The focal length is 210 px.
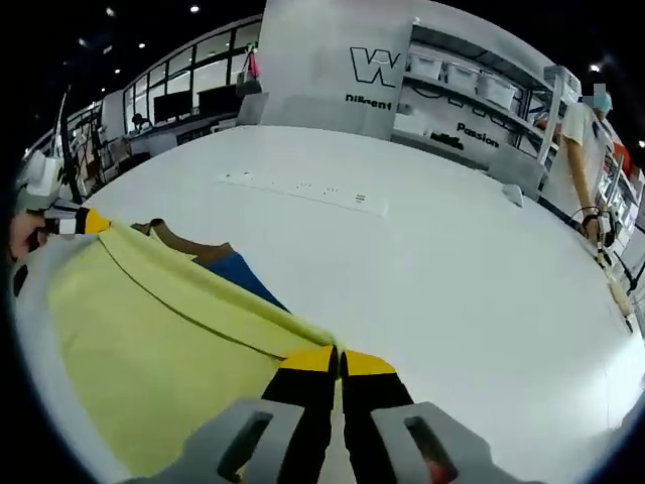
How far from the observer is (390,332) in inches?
5.57

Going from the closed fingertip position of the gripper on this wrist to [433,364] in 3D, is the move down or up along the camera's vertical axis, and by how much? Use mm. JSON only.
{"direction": "down", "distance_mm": 23}

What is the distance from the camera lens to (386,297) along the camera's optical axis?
166 mm

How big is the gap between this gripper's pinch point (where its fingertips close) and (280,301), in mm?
60

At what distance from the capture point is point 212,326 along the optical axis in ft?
0.406

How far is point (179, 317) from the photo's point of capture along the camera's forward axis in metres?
0.123

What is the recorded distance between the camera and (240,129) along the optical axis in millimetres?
728

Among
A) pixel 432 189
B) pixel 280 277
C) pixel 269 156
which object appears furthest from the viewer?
pixel 269 156

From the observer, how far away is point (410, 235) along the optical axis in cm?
23.9

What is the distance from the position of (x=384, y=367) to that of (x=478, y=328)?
0.121 m

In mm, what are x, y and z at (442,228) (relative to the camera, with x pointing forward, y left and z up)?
(264, -148, 33)

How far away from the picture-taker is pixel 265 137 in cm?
58.4

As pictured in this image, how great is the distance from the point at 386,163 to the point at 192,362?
0.502 metres

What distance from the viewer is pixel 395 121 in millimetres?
1461

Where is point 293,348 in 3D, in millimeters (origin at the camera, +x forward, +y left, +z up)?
(121, 26, -60)

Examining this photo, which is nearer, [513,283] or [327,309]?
[327,309]

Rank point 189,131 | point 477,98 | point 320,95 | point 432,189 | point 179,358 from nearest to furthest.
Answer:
point 179,358 < point 432,189 < point 477,98 < point 189,131 < point 320,95

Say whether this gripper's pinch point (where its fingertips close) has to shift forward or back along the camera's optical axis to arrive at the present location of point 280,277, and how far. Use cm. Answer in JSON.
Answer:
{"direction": "forward", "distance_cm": 4.1}

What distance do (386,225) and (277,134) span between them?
1.946 ft

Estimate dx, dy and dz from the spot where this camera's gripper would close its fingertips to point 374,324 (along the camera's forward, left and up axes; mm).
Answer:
(18, -17, 3)

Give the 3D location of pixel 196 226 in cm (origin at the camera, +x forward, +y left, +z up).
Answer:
(20.8, 16.1, 3.0)

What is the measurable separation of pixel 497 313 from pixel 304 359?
188 millimetres

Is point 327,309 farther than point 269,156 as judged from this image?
No

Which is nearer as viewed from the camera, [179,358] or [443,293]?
[179,358]

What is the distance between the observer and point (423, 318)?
153 mm

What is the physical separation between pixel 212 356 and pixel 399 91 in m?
2.562

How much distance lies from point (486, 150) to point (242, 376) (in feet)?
9.122
